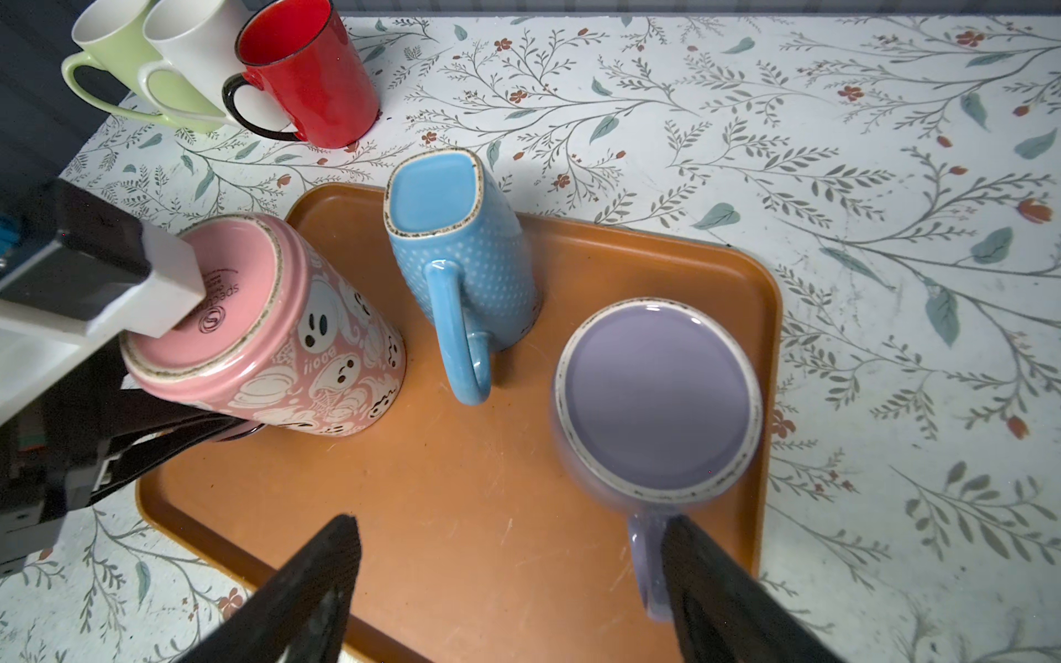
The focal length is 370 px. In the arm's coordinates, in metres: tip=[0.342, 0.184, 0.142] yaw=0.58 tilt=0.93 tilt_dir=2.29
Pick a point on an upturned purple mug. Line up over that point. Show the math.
Upturned purple mug: pixel (658, 402)
Going straight down, the gripper lands at: (549, 524)
Error right in the image ≈ 0.051 m
Error up in the image ≈ 0.041 m
Image right, in the arm's axes = (cos(yaw), sin(yaw)) = (cos(0.58), sin(0.58)) = (0.836, 0.548)
Image up, in the arm's axes = (-sin(yaw), cos(yaw)) = (-0.548, 0.836)
Move = error right × image right + error up × image up = 0.051 × (0.836, 0.548) + 0.041 × (-0.548, 0.836) = (0.020, 0.062) m
Goal = tip + move = (0.342, 0.184) + (0.020, 0.062) = (0.362, 0.246) m
Length of the move = √(0.020² + 0.062²) = 0.065 m
Already lined up (within 0.02 m)? 0.065 ≥ 0.02, so no
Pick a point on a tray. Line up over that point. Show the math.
Tray: pixel (459, 488)
Going straight down, the gripper lands at: (549, 524)
Error right in the image ≈ -0.054 m
Error up in the image ≈ 0.018 m
Image right, in the arm's axes = (cos(yaw), sin(yaw)) = (cos(0.58), sin(0.58)) = (0.836, 0.548)
Image up, in the arm's axes = (-sin(yaw), cos(yaw)) = (-0.548, 0.836)
Move = error right × image right + error up × image up = -0.054 × (0.836, 0.548) + 0.018 × (-0.548, 0.836) = (-0.055, -0.015) m
Goal = tip + move = (0.342, 0.184) + (-0.055, -0.015) = (0.287, 0.169) m
Length of the move = √((-0.055)² + (-0.015)²) = 0.057 m
Already lined up (within 0.02 m)? 0.057 ≥ 0.02, so no
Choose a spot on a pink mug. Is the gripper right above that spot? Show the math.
Pink mug: pixel (321, 344)
Going straight down, the gripper lands at: (549, 524)
Error right in the image ≈ -0.097 m
Error up in the image ≈ 0.073 m
Image right, in the arm's axes = (cos(yaw), sin(yaw)) = (cos(0.58), sin(0.58)) = (0.836, 0.548)
Image up, in the arm's axes = (-sin(yaw), cos(yaw)) = (-0.548, 0.836)
Move = error right × image right + error up × image up = -0.097 × (0.836, 0.548) + 0.073 × (-0.548, 0.836) = (-0.121, 0.008) m
Goal = tip + move = (0.342, 0.184) + (-0.121, 0.008) = (0.221, 0.192) m
Length of the move = √((-0.121)² + 0.008²) = 0.121 m
Lined up (within 0.02 m)? 0.121 ≥ 0.02, so no
